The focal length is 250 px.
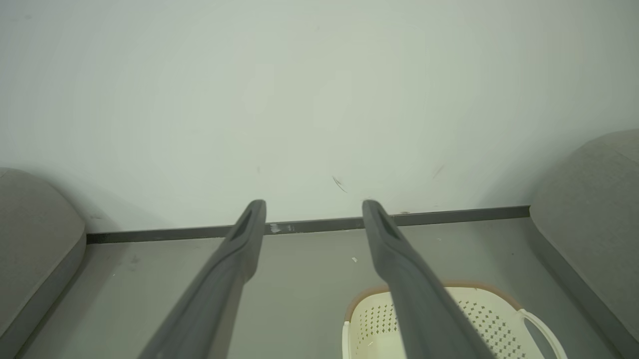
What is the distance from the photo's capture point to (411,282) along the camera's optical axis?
0.07 meters

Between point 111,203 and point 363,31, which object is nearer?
point 363,31

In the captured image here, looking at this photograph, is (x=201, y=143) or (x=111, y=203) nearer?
(x=201, y=143)

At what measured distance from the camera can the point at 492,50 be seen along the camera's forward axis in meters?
0.44

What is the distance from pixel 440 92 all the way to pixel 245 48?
0.39 metres

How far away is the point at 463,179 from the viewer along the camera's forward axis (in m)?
0.61

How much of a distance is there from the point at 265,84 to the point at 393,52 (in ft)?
0.81

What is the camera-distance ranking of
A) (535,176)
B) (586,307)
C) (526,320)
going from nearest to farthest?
1. (526,320)
2. (586,307)
3. (535,176)

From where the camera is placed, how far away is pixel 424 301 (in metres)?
0.06

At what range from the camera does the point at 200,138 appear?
0.55 meters

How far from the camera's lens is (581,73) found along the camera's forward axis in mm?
455

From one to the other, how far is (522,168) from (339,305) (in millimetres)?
552

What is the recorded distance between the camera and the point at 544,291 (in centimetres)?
51.3

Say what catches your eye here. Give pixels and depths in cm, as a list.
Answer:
- basket [490, 318]: 40.1 cm

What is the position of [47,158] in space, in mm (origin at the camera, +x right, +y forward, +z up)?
(-685, 580, 38)

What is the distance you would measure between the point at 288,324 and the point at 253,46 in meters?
0.56

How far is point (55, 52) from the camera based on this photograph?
0.44 m

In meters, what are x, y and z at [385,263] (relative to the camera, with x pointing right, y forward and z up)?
(0.022, 0.082, -0.030)
